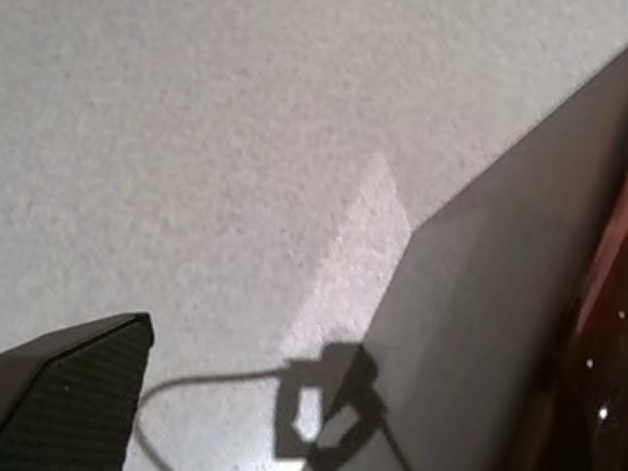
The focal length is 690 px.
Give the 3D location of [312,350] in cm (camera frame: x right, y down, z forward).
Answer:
(-0.1, 9.6, 56.9)

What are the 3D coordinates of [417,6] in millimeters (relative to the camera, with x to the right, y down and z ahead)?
(100, -218, 661)

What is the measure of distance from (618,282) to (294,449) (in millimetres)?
392

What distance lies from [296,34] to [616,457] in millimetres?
546

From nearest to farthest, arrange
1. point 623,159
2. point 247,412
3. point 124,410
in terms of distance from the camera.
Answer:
point 124,410
point 623,159
point 247,412

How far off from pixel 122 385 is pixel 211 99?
0.56 meters

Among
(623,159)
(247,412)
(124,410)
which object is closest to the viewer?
(124,410)

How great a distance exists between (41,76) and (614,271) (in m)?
0.58

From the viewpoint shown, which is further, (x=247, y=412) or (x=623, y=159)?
(x=247, y=412)

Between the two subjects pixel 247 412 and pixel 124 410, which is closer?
pixel 124 410

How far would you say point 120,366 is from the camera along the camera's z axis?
10.1 cm

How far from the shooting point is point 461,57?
644 millimetres

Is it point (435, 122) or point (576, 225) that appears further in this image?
point (435, 122)

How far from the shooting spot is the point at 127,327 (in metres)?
0.10

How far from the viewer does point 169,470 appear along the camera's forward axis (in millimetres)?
542

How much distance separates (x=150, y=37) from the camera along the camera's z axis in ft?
2.16

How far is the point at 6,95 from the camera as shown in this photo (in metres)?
0.65

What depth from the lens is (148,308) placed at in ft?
1.91

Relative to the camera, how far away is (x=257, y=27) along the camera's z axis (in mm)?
660

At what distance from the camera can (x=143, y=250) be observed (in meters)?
0.60

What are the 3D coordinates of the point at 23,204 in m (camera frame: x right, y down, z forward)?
(-0.248, -0.026, 0.612)

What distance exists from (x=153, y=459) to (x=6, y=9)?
1.440 feet

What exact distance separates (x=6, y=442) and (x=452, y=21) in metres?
0.65
